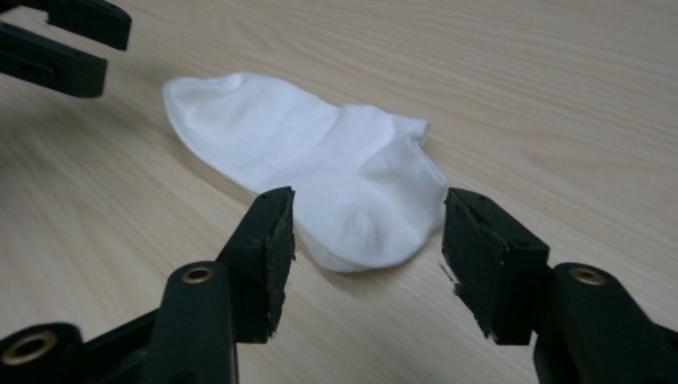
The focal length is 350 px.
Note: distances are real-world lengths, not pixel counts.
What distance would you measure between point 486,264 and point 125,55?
0.328 meters

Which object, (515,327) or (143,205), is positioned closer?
(515,327)

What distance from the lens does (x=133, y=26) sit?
1.042ft

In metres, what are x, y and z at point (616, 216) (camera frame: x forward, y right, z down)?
(0.165, 0.133, 0.012)

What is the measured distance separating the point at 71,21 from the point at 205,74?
82mm

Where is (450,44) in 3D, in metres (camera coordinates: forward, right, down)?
(0.261, 0.084, -0.111)

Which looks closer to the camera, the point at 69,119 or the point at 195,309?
the point at 195,309

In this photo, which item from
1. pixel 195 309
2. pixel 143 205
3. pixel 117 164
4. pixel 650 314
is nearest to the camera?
pixel 195 309

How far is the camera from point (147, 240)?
178 mm

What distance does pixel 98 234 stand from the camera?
183 mm

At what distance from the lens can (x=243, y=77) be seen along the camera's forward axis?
9.23 inches

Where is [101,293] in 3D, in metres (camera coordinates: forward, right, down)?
(0.163, -0.112, 0.048)

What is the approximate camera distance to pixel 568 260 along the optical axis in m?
0.155

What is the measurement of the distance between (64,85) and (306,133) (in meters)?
0.123

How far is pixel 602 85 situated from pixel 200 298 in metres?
0.265

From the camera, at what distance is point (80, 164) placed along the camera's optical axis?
21.6 centimetres

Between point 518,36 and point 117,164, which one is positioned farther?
point 518,36

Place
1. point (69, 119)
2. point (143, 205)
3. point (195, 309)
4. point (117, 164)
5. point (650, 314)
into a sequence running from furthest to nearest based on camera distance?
point (69, 119)
point (117, 164)
point (143, 205)
point (650, 314)
point (195, 309)

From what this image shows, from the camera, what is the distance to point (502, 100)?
0.722ft

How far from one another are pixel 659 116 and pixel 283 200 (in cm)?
23.5

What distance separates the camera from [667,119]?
200mm

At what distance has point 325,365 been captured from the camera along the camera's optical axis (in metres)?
0.137

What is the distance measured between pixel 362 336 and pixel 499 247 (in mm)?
90
